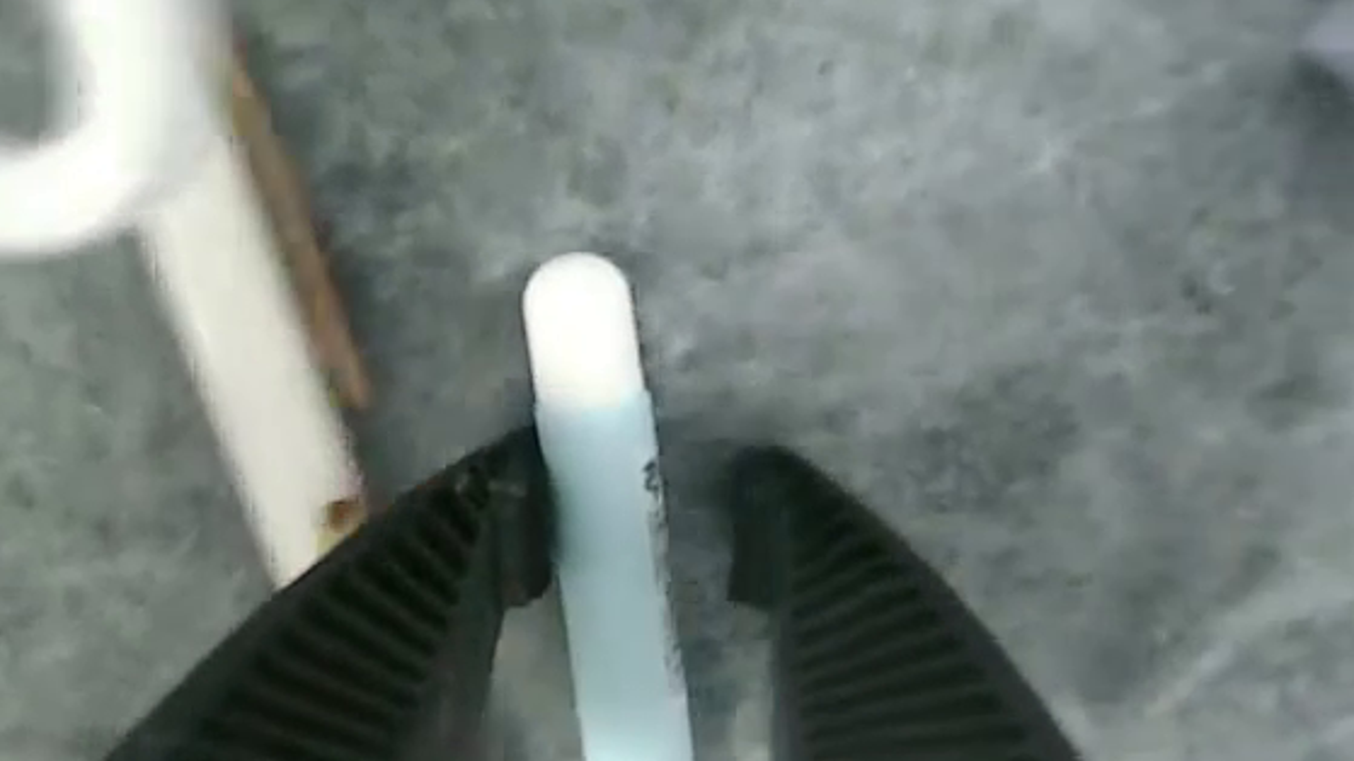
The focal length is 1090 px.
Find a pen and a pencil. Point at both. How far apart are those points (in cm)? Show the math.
Pen: pixel (599, 437), depth ~ 11.6 cm
Pencil: pixel (296, 267), depth ~ 11.2 cm
Gap in the image plane ~ 3.6 cm
Depth gap = 11.6 - 11.2 = 0.4 cm
Distance = sqrt(gap in the image plane**2 + depth gap**2) = sqrt(3.6**2 + 0.4**2) = 3.6 cm
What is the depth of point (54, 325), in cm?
11.6
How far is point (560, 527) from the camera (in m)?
0.12
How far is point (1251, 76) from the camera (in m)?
0.11
